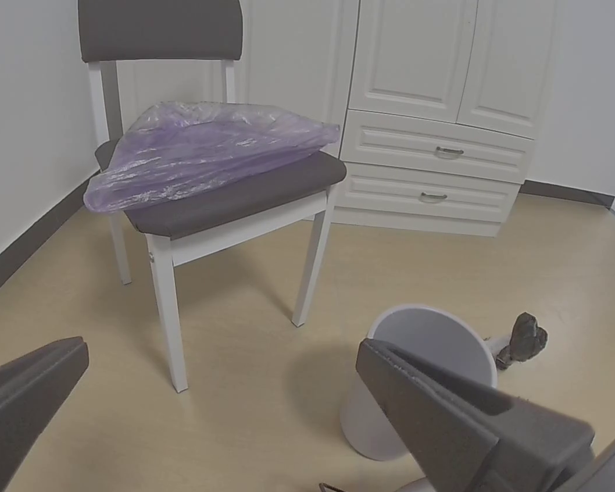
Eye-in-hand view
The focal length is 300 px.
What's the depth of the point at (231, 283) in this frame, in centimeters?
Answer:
Roughly 86.0 centimeters from the viewpoint.
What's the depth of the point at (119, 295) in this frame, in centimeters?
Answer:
Roughly 72.2 centimeters from the viewpoint.
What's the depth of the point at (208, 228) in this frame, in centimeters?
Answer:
Roughly 36.2 centimeters from the viewpoint.
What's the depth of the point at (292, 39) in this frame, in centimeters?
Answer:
Roughly 78.8 centimeters from the viewpoint.
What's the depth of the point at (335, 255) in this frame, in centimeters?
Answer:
Roughly 105.3 centimeters from the viewpoint.
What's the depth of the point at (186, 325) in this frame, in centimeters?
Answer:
Roughly 71.2 centimeters from the viewpoint.
